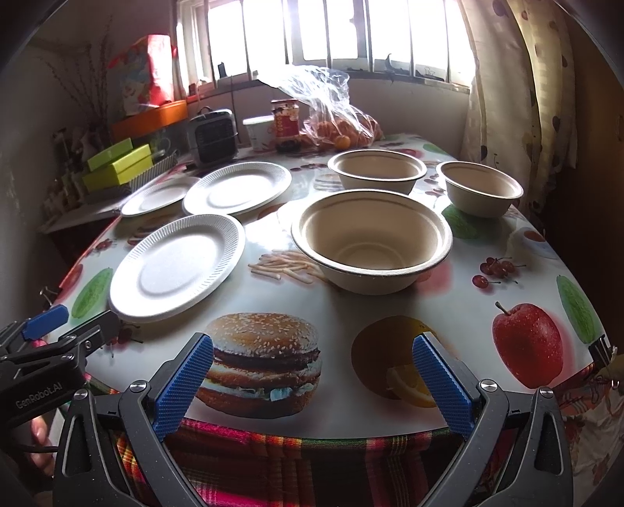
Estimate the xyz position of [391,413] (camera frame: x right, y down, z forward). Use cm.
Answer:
(4.7, 8.7, 11.7)

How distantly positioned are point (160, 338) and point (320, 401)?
138 mm

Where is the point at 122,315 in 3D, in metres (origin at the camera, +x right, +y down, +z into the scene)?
(-0.177, 0.047, 0.171)

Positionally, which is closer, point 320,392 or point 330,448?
point 330,448

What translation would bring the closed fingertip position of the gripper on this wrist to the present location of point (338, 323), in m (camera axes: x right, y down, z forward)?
(0.019, 0.006, 0.043)

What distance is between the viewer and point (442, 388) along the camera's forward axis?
7.4 centimetres

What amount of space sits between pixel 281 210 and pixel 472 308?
247 millimetres

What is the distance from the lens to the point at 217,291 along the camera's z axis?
20.4 centimetres

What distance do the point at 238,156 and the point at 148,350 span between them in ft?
1.785

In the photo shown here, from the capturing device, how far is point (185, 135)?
0.734m

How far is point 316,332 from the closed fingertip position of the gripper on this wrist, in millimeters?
39

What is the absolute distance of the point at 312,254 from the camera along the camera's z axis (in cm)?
16.0

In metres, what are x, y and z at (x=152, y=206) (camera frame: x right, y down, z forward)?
(-0.295, -0.110, 0.364)

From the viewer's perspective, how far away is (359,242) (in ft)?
0.779

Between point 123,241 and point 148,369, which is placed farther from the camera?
point 123,241

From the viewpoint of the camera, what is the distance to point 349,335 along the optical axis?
0.533 feet

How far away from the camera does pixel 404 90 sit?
59.6cm

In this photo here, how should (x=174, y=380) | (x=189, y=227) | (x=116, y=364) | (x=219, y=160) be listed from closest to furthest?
(x=174, y=380), (x=116, y=364), (x=189, y=227), (x=219, y=160)

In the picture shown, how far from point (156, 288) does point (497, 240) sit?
391mm

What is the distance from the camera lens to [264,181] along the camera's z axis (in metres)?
0.371

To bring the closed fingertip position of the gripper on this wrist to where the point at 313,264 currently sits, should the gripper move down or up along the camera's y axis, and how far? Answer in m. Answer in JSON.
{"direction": "up", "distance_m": 0.038}

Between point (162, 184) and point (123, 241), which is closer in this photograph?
point (123, 241)

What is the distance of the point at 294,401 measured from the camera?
0.128 metres

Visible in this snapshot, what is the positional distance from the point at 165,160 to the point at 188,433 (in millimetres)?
755

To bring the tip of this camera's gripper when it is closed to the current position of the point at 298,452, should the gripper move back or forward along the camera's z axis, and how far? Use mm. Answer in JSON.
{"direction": "back", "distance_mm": 22}

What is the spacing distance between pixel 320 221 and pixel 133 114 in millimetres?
838

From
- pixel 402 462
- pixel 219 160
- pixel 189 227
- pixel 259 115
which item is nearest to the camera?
pixel 402 462
